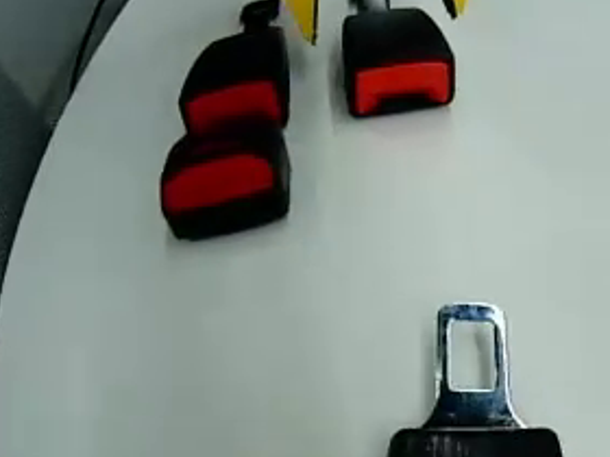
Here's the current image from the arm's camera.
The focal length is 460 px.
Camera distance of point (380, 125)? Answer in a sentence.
In camera coordinates, point (380, 125) has a depth of 22cm.
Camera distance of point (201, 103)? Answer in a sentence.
In camera coordinates, point (201, 103) has a depth of 21cm.
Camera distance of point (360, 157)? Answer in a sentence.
In camera coordinates, point (360, 157) has a depth of 21cm.
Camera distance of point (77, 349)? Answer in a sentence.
In camera coordinates, point (77, 349) has a depth of 18cm.
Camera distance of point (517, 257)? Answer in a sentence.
In camera coordinates, point (517, 257) has a depth of 16cm.
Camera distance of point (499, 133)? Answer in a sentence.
In camera coordinates, point (499, 133) has a depth of 21cm.
